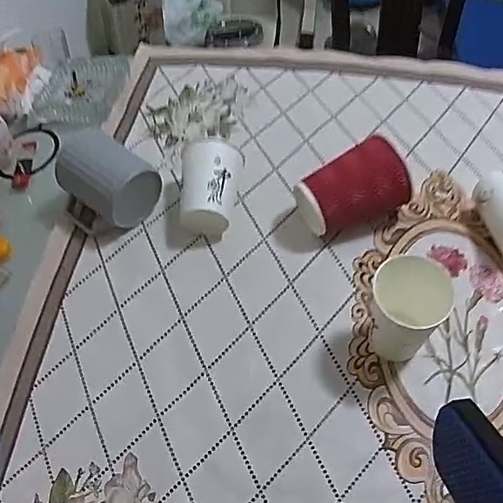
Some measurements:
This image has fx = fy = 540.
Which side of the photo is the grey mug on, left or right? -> left
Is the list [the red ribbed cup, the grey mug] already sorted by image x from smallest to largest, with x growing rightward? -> no
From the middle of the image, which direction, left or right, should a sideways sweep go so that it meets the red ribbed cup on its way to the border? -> right
